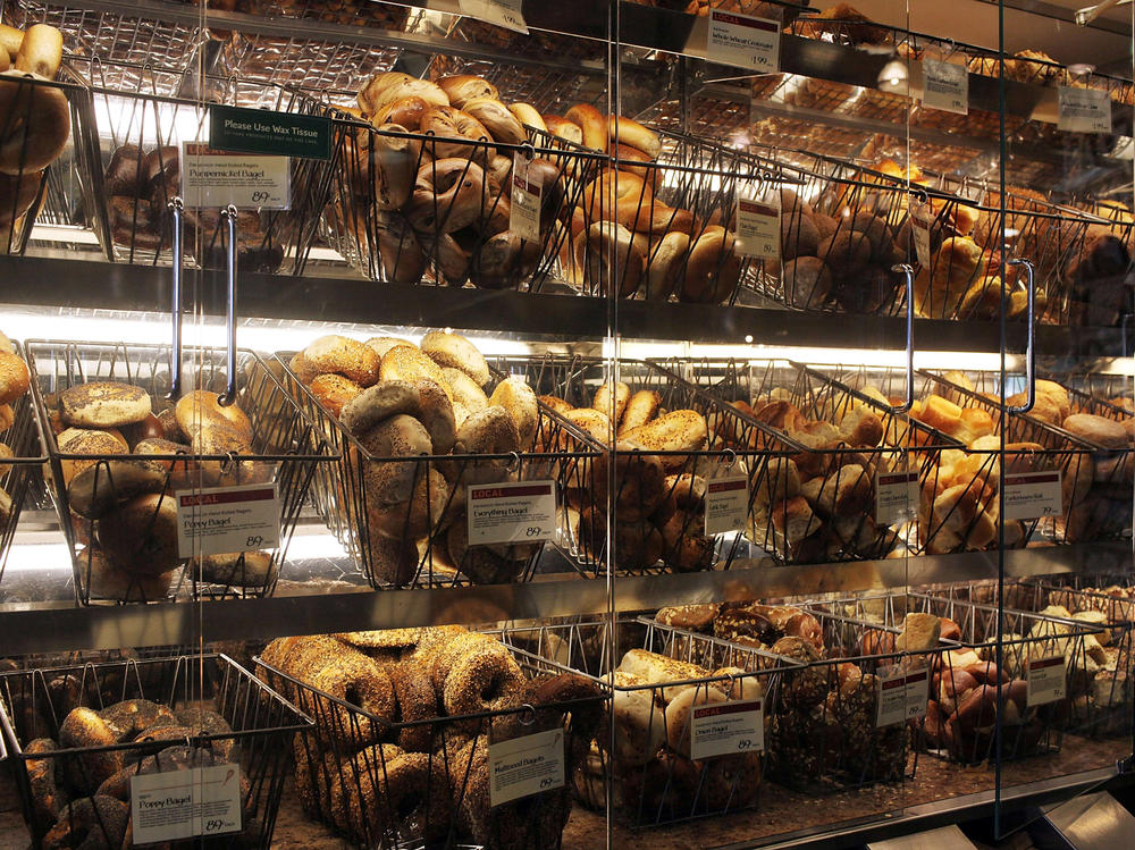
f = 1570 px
1. For the wire mesh basket @ x=443, y=496, is its width over 0.2 meters? Yes or no?
yes
2. Of the white price card @ x=234, y=178 and the multigrain bagel @ x=103, y=404, name the bigger one.
the white price card
3. Tell me how far into the scene the wire mesh basket @ x=443, y=496 sits, measured from the camera. Roughly is fine.
1.9 meters
